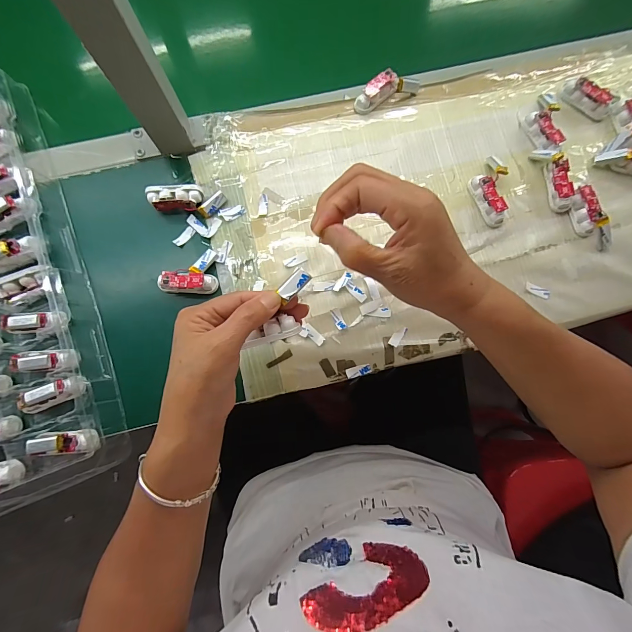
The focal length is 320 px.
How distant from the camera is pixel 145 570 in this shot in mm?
235

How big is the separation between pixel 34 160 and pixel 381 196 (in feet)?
1.34

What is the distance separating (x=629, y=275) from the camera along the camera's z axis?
365 millimetres

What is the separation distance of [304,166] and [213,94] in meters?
0.48

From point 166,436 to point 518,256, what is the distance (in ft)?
1.28

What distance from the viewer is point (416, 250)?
0.695 feet

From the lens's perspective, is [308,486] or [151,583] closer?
[151,583]

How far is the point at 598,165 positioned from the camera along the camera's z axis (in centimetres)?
39.0

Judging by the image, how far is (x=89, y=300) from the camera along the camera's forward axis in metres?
0.35

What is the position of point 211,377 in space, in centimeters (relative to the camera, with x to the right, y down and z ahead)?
(-7.3, 4.3, 22.5)

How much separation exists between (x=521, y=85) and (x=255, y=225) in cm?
37.5

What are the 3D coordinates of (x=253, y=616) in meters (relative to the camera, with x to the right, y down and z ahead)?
(-0.045, 0.215, 0.232)

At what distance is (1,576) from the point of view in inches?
42.40

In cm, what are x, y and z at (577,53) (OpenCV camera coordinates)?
(33.4, -33.6, 41.5)

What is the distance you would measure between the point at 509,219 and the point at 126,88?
1.364 feet

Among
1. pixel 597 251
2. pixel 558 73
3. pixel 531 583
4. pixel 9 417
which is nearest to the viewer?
pixel 531 583

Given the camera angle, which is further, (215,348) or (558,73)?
(558,73)

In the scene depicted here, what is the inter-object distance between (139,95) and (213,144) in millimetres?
91

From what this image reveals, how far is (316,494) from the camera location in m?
0.37

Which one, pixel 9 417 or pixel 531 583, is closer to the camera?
pixel 531 583

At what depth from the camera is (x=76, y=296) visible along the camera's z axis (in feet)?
1.14

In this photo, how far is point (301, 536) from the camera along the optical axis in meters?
0.34

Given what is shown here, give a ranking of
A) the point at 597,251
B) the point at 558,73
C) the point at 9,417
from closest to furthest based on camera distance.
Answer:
1. the point at 9,417
2. the point at 597,251
3. the point at 558,73
